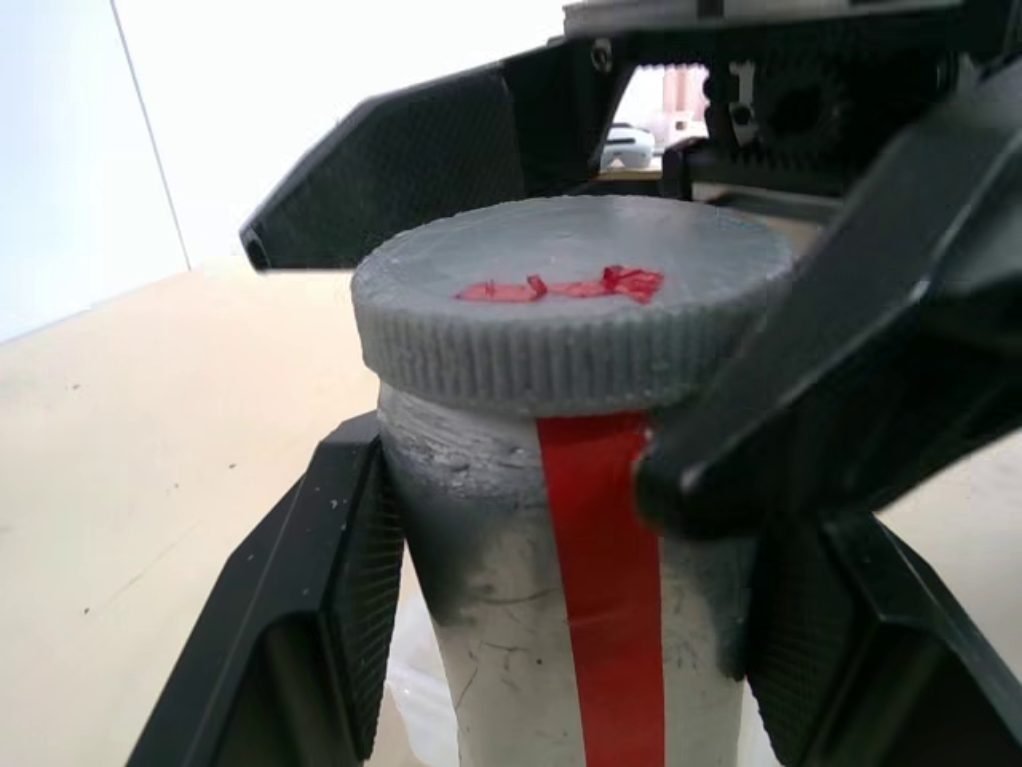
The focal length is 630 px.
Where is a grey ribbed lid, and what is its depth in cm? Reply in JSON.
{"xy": [559, 355], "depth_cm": 5.5}
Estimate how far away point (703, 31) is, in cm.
10.0
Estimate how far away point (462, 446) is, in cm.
6.3
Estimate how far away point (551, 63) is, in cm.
10.6
